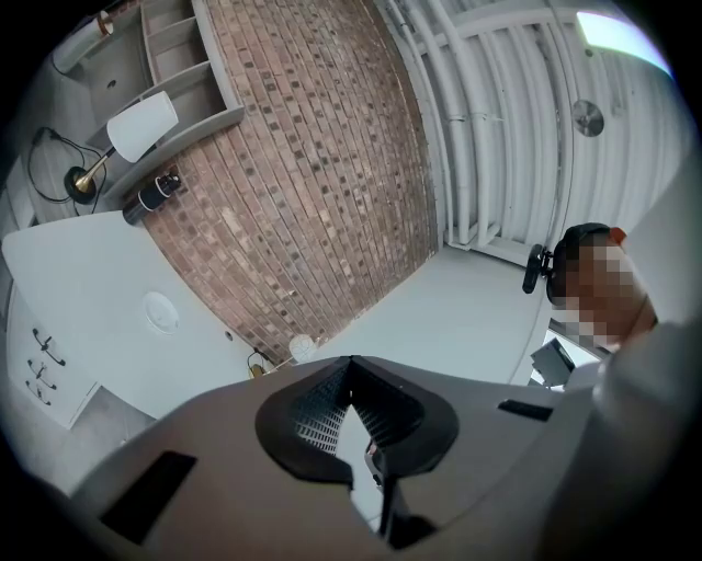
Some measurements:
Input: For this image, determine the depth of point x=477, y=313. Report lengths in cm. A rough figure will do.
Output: 108 centimeters
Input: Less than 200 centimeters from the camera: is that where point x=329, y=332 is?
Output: Yes
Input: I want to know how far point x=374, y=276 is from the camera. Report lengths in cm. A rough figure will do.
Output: 122 centimeters
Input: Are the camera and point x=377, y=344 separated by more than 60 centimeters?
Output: Yes
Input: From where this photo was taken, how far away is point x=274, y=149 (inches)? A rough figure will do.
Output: 23 inches
